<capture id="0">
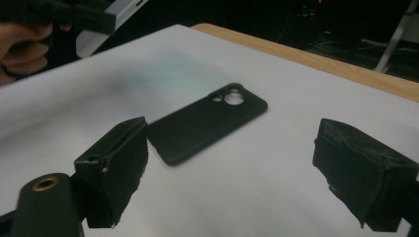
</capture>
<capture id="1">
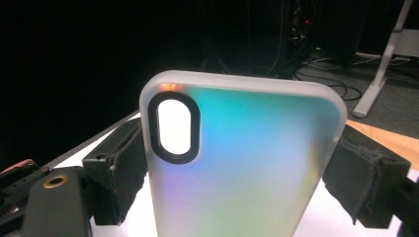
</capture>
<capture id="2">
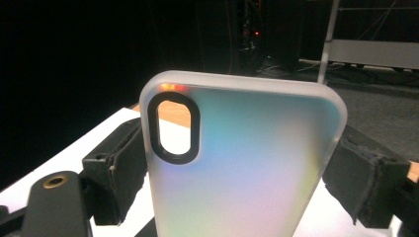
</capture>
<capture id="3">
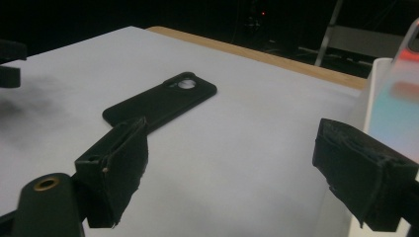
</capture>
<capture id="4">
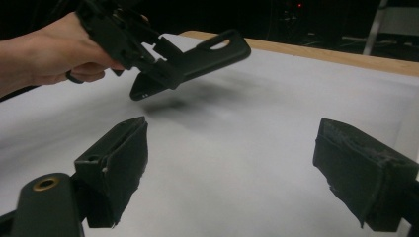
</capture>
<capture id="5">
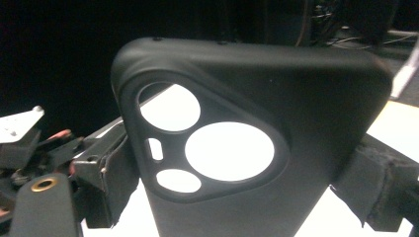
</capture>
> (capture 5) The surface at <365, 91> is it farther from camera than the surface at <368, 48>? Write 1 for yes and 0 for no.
0
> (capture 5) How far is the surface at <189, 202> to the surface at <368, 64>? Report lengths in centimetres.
7.7
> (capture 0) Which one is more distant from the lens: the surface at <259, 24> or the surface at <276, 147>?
surface at <259, 24>
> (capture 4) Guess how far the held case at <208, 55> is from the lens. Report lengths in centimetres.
27.7
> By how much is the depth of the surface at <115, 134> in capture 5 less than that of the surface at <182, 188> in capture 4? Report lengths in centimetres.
14.0
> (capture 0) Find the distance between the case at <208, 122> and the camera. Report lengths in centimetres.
28.1
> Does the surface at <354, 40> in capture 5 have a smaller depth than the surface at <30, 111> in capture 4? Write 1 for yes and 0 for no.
0
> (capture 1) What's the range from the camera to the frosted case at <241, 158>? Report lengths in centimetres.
8.0
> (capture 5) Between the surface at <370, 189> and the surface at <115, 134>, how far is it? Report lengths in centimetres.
8.8
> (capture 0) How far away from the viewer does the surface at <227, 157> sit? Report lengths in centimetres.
25.0
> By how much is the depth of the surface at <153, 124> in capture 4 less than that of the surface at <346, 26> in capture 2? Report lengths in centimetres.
107.5
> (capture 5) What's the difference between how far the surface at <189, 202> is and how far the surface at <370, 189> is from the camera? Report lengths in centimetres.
2.0
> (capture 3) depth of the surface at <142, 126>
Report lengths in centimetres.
8.7
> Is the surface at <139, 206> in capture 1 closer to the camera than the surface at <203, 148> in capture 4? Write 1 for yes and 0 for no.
0
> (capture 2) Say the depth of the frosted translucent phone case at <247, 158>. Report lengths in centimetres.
7.9
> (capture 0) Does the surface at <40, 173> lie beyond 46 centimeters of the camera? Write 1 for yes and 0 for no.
0
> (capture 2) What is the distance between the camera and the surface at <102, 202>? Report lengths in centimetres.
6.8
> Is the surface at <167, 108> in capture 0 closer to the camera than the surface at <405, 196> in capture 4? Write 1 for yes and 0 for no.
0
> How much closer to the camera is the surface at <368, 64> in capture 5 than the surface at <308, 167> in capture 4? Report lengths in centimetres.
16.2
